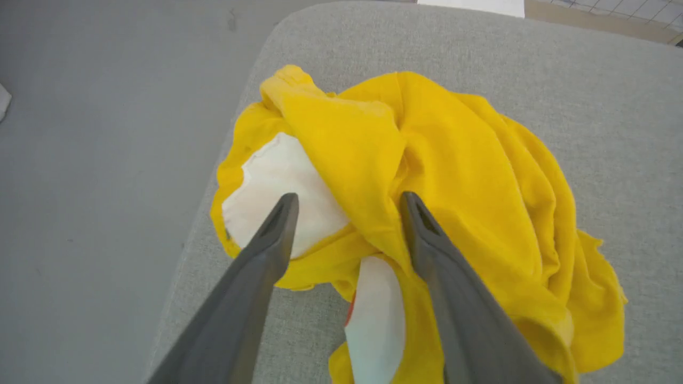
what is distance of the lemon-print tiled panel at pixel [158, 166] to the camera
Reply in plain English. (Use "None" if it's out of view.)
None
how far away is the spot at pixel [325, 268] from the garment at pixel [453, 160]
Reply in plain English. (Use "None" if it's out of view.)
It comes to 7.9cm.
what depth is the spot at pixel [134, 296] at
Reply in plain English.
50.9cm, roughly.
